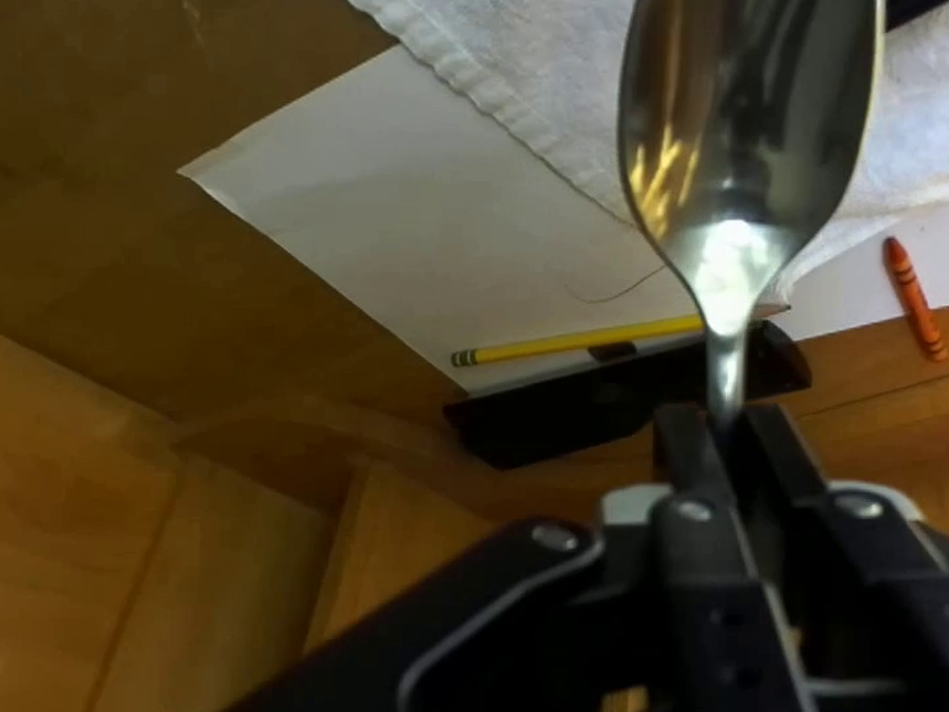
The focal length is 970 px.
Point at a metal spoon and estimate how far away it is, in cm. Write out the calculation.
Location: (755, 24)
Endpoints: (619, 124), (854, 168)
Apparent size = sqrt((854 - 619)^2 + (168 - 124)^2) = 239 px
True size ≈ 4.0 cm
Distance from the camera = focal length * true size / apparent size = 970 * 4.0 / 239 = 16.2 cm
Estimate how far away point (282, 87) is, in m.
0.361
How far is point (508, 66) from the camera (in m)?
0.336
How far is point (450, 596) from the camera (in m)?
0.107
